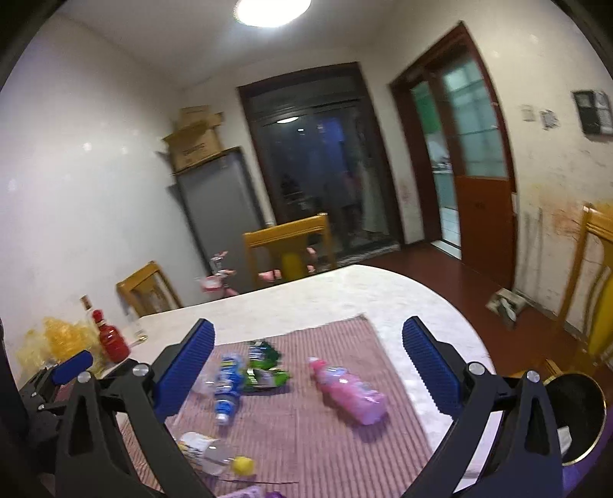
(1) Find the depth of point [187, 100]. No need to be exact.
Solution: Its depth is about 2.2 m.
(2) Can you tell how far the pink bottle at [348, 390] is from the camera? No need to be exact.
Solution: Its depth is about 0.3 m.
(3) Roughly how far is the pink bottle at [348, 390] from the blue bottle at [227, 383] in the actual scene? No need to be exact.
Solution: roughly 0.2 m
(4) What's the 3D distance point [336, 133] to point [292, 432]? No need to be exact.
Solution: 2.9 m
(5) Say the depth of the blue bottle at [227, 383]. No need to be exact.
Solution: 0.4 m.
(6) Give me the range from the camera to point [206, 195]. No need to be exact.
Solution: Estimated at 1.9 m.
